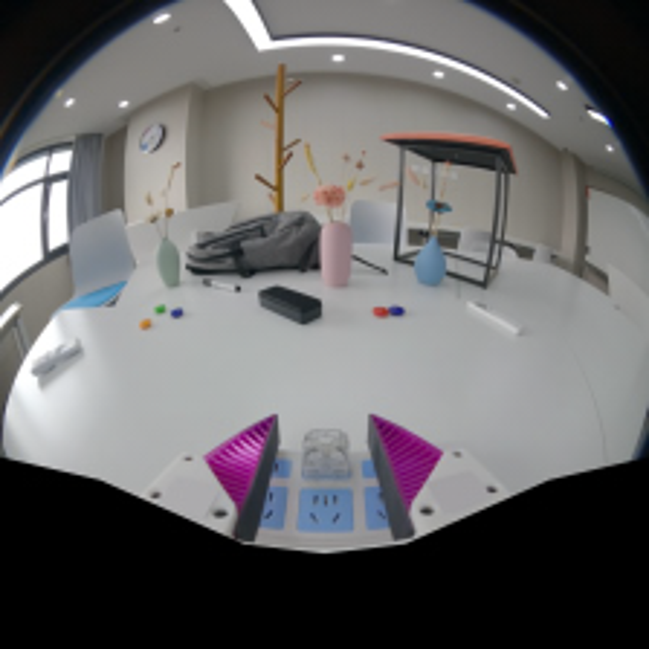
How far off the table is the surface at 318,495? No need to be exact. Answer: ~27 mm.
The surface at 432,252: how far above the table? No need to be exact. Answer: ~89 mm.
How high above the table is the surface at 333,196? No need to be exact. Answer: ~215 mm.
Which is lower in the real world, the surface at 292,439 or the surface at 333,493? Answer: The surface at 292,439.
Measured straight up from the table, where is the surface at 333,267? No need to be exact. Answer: ~50 mm.
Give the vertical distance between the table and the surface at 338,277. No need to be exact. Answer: ~26 mm.
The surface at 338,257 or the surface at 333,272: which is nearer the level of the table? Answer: The surface at 333,272.
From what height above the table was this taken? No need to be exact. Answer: ~197 mm.
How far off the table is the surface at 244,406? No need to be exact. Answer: ~0 mm.
